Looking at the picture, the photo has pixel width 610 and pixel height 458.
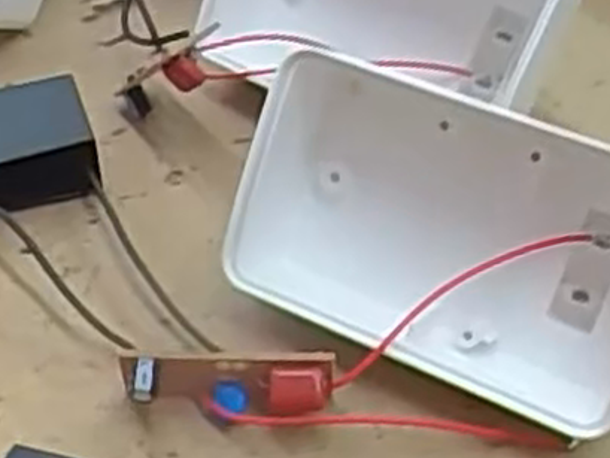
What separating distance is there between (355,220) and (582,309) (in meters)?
0.054

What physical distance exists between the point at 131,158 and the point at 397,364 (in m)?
0.100

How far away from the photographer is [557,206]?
246 millimetres

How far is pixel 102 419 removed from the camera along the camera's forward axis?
240 millimetres

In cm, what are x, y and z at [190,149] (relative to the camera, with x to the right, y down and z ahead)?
(-3.0, -2.1, 29.8)

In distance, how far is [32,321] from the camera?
0.846ft

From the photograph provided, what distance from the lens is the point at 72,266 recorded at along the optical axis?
0.270 meters

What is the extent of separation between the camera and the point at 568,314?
0.250 m

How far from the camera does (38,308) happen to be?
10.25 inches

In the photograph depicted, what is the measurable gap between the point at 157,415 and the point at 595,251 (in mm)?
99

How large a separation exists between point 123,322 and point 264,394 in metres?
0.042

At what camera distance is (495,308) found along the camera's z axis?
0.249 metres

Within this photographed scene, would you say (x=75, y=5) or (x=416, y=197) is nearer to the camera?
(x=416, y=197)

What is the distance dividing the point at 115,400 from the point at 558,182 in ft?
0.349

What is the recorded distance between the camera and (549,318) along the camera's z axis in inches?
9.78

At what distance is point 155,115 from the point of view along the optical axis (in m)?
0.308

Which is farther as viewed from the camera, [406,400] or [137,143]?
[137,143]

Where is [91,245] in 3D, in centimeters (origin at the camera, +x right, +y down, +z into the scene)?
(-5.3, 0.4, 27.6)

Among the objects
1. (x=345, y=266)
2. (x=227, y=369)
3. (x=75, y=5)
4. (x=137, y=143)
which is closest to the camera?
(x=227, y=369)

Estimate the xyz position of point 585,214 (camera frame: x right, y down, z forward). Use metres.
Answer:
(0.059, -0.003, 0.243)

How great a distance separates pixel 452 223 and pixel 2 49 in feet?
0.497

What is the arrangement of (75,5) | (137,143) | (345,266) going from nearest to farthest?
(345,266), (137,143), (75,5)

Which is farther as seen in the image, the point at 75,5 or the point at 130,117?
the point at 75,5
